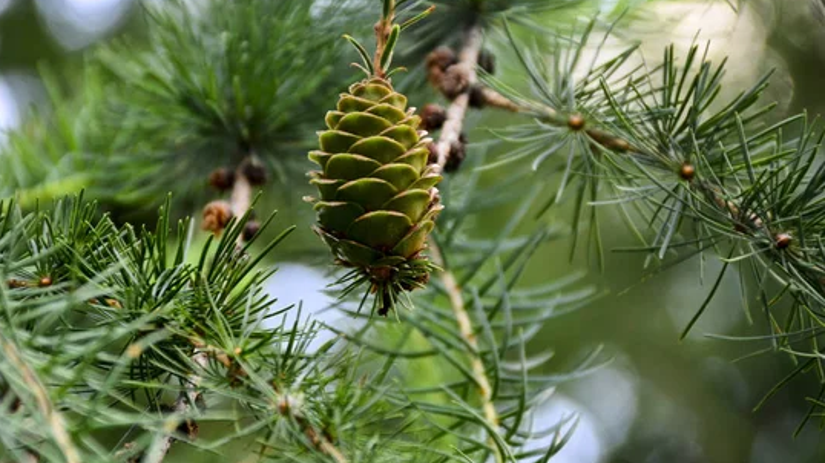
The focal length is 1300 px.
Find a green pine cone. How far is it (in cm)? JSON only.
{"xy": [376, 189], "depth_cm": 19.2}
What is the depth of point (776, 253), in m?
0.210
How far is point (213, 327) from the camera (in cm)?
18.8
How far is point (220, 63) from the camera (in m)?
0.269
